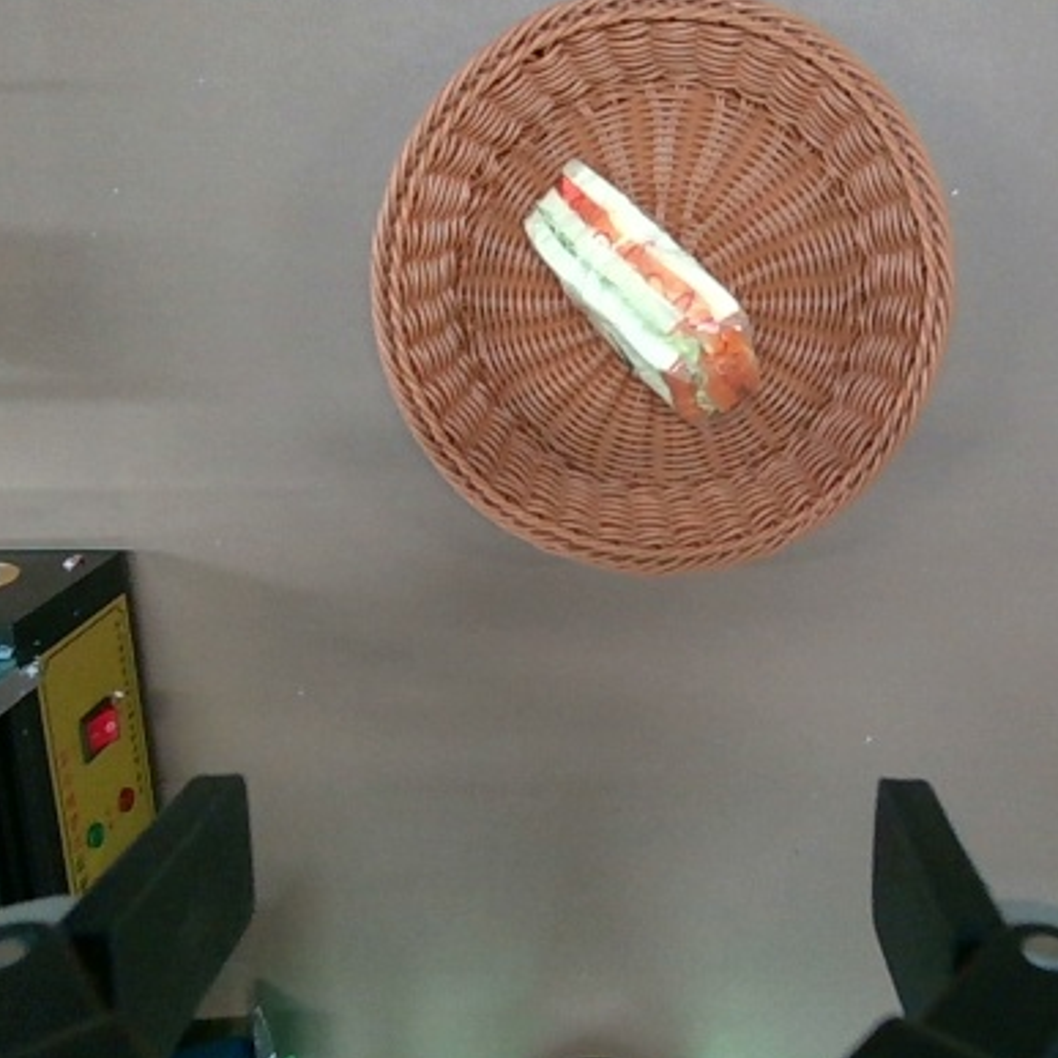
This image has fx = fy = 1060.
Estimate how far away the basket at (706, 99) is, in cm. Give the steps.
True size ≈ 29.1 cm
Edges: (455, 485), (867, 74)
Size in pixels = sqrt((867 - 455)^2 + (485 - 74)^2) = 582 px
Distance = focal length * true size / size in pixels = 1060 * 29.1 / 582 = 53.0 cm
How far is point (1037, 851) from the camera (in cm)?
66.7
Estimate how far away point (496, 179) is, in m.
0.560
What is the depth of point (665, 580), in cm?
62.6
